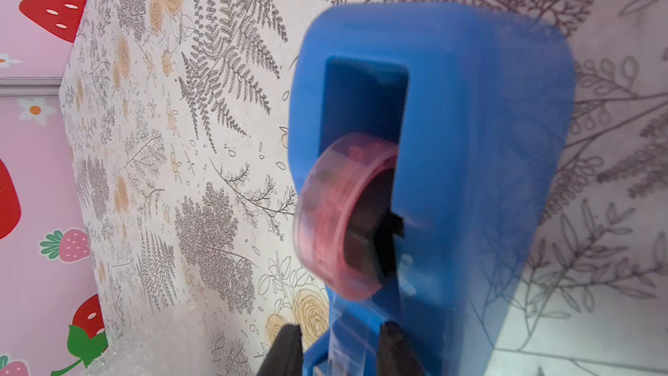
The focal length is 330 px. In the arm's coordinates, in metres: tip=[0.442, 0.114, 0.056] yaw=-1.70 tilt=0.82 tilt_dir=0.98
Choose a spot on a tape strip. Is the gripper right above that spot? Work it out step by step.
Tape strip: at (344, 343)
Spot straight below the gripper: (369, 324)
Offset right in the picture: about -0.008 m
Offset up in the picture: about -0.008 m
Picture right, in the arm's axes = (cos(yaw), sin(yaw)) = (cos(-1.70), sin(-1.70)) = (-0.129, -0.992)
Picture up, in the arm's axes = (-sin(yaw), cos(yaw)) = (0.992, -0.129)
Move = offset right * picture right + offset up * picture up = -0.008 * (-0.129, -0.992) + (-0.008) * (0.992, -0.129) = (-0.007, 0.009) m
New position = tip + move = (0.442, 0.114) + (-0.007, 0.009) = (0.435, 0.123) m
Distance to move = sqrt((-0.007)^2 + 0.009^2) = 0.011 m
Lined up (within 0.02 m)? 0.011 < 0.02, so yes
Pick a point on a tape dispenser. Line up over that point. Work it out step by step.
Tape dispenser: at (458, 175)
Spot straight below the gripper: (369, 324)
Offset right in the picture: about 0.036 m
Offset up in the picture: about 0.052 m
Picture right, in the arm's axes = (cos(yaw), sin(yaw)) = (cos(-1.70), sin(-1.70)) = (-0.129, -0.992)
Picture up, in the arm's axes = (-sin(yaw), cos(yaw)) = (0.992, -0.129)
Move = offset right * picture right + offset up * picture up = 0.036 * (-0.129, -0.992) + 0.052 * (0.992, -0.129) = (0.047, -0.042) m
New position = tip + move = (0.442, 0.114) + (0.047, -0.042) = (0.489, 0.072) m
Distance to move = sqrt(0.047^2 + (-0.042)^2) = 0.063 m
Lined up before the move (within 0.02 m)? 0.063 >= 0.02, so no
